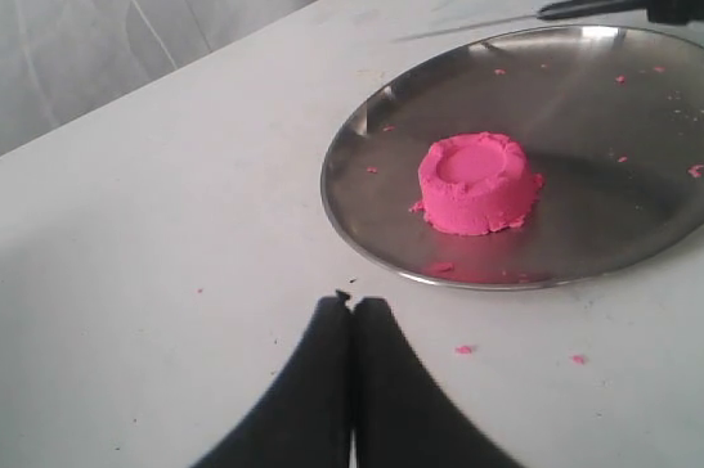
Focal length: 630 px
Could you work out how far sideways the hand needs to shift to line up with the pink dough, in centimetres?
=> right 7.2 cm
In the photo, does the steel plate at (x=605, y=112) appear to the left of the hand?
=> nope
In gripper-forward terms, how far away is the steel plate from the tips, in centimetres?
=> 29.4 cm
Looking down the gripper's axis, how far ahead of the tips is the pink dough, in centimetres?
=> 22.5 cm
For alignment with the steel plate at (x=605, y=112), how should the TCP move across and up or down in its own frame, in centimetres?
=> right 16.4 cm and down 3.4 cm
